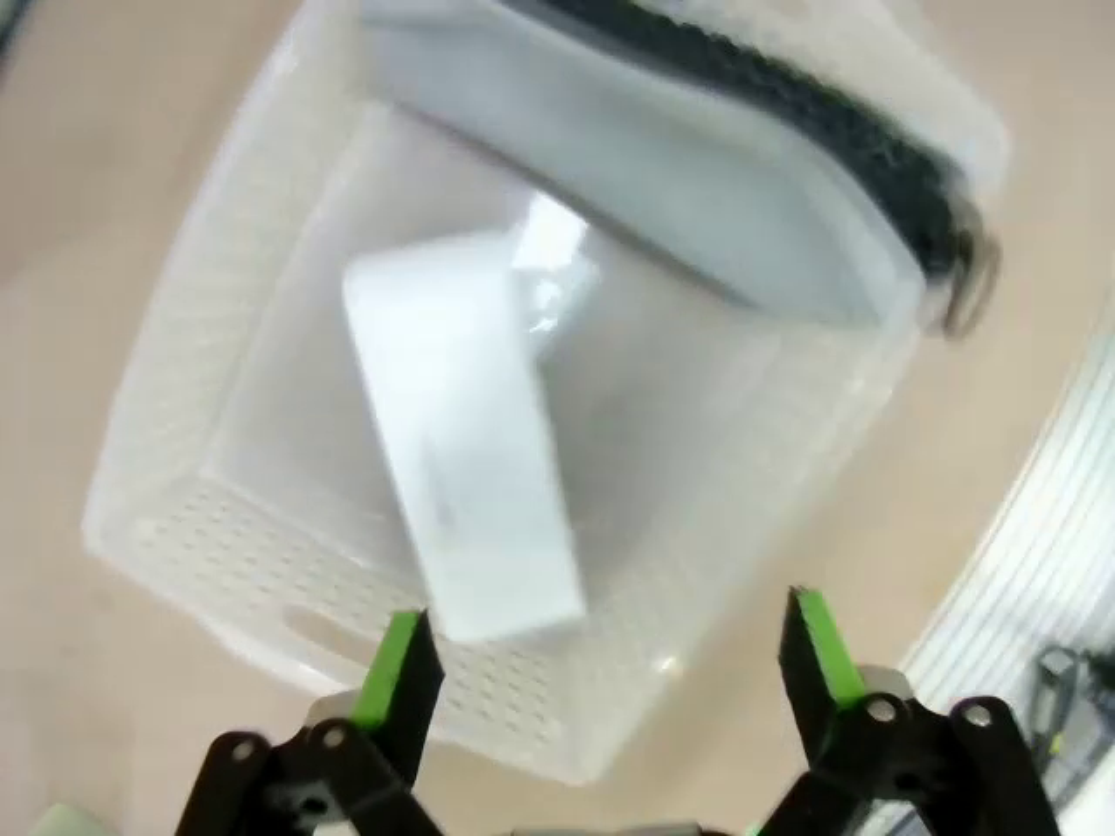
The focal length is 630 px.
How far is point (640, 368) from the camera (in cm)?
25.3
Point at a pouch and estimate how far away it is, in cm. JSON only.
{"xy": [645, 166], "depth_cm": 17.2}
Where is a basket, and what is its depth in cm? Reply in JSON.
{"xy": [208, 521], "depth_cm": 22.7}
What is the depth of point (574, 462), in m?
0.26
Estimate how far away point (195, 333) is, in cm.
19.4
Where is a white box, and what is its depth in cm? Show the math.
Position in the image: (471, 436)
Edge pixels: (383, 455), (549, 424)
Size in pixels = sqrt((549 - 383)^2 + (455 - 424)^2) = 169 px
Physical size: about 5.1 cm
Distance = focal length * physical size / size in pixels = 630 * 5.1 / 169 = 19.0 cm
